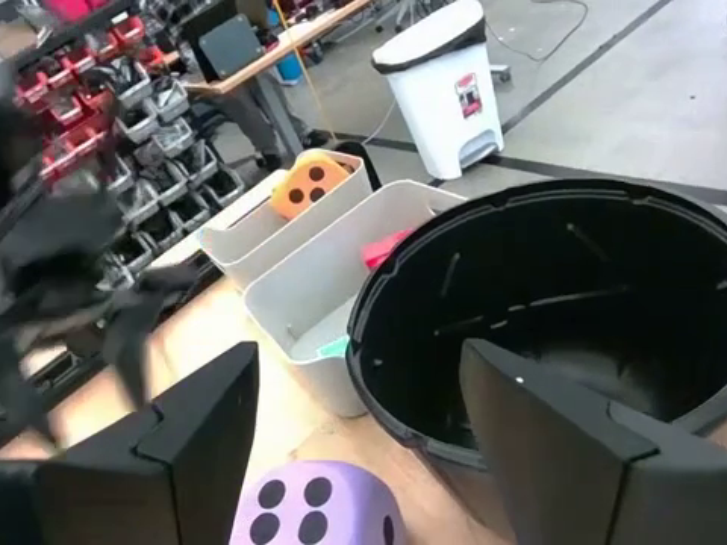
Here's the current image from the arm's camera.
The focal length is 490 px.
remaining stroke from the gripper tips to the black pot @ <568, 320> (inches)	8
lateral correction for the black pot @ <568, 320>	right
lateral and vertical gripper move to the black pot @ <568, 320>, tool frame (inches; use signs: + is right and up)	6, -3
